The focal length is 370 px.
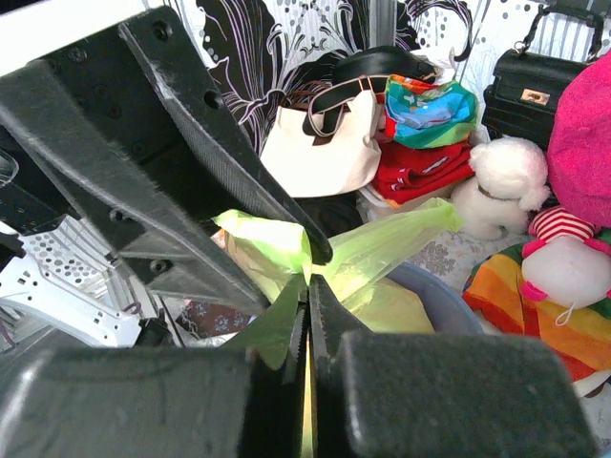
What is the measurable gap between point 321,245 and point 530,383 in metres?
0.131

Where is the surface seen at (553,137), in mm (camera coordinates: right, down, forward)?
(343, -134, 511)

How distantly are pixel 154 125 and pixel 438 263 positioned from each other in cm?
68.1

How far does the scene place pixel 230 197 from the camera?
0.172m

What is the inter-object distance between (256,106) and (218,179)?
72.6 centimetres

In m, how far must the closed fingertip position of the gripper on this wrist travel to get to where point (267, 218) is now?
0.035

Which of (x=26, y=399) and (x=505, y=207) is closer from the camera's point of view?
(x=26, y=399)

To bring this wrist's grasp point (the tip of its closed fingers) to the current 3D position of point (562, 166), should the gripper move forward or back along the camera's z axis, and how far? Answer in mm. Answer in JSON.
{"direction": "forward", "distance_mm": 365}

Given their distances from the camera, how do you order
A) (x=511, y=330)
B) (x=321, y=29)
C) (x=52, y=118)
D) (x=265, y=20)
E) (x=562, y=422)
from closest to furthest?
(x=562, y=422) → (x=52, y=118) → (x=511, y=330) → (x=265, y=20) → (x=321, y=29)

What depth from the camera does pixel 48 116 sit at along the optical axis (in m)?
0.121

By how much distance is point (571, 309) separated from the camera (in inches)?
22.55

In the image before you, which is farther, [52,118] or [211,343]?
[211,343]

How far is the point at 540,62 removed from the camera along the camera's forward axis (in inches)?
22.80

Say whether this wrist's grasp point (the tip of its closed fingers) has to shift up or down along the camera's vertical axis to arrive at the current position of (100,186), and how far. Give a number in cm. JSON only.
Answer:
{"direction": "up", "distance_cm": 3.5}

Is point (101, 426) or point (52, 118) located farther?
point (52, 118)

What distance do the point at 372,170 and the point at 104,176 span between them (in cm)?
64.0

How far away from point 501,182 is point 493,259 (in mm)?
137

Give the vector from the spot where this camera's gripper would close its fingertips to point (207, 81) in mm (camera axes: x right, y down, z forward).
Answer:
(-40, -80, 1)

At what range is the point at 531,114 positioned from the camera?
1.994 ft

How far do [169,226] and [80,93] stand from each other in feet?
0.194

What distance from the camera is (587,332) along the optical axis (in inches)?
22.08

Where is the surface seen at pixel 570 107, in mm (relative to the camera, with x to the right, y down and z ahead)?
(335, -161, 466)

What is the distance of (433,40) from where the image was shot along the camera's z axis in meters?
0.792

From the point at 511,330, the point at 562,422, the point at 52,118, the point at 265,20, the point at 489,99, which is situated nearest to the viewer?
the point at 562,422

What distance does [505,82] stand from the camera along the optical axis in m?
0.619

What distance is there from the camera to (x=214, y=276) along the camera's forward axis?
0.480 ft

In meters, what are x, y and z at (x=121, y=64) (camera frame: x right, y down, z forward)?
(-0.072, -0.066, 0.143)
